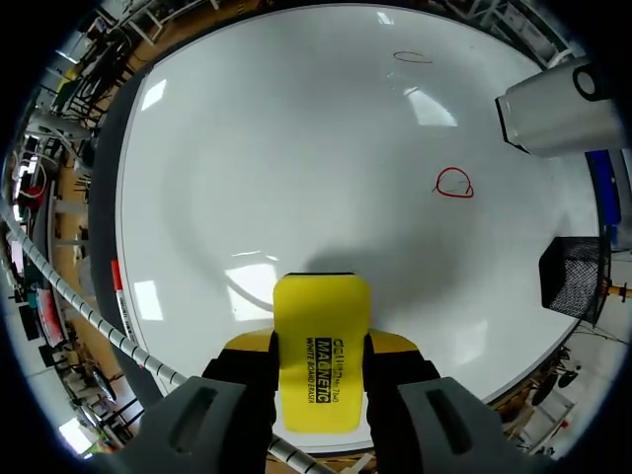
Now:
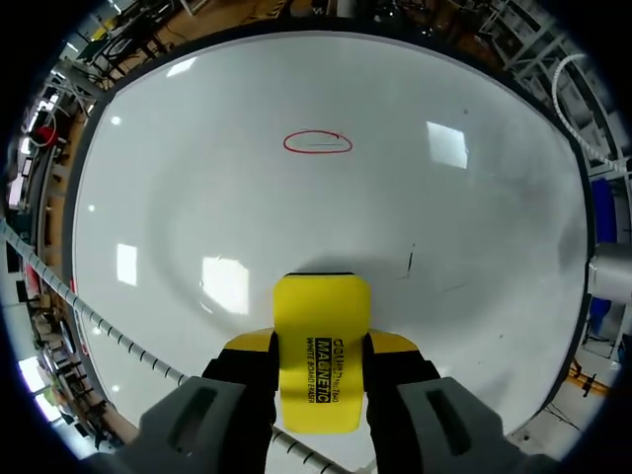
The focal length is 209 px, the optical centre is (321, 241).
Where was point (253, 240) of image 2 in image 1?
[407, 102]
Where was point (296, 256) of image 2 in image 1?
[437, 110]
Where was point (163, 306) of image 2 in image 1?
[327, 175]
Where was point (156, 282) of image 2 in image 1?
[312, 154]
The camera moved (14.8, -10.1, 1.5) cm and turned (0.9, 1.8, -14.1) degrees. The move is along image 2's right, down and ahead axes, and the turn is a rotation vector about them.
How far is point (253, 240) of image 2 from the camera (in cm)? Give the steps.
Match in image 1: (407, 102)
Lens distortion: too large to triangulate
Depth: about 13.6 cm
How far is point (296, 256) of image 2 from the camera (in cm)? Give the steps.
Match in image 1: (437, 110)
Lens distortion: too large to triangulate
Depth: about 13.5 cm
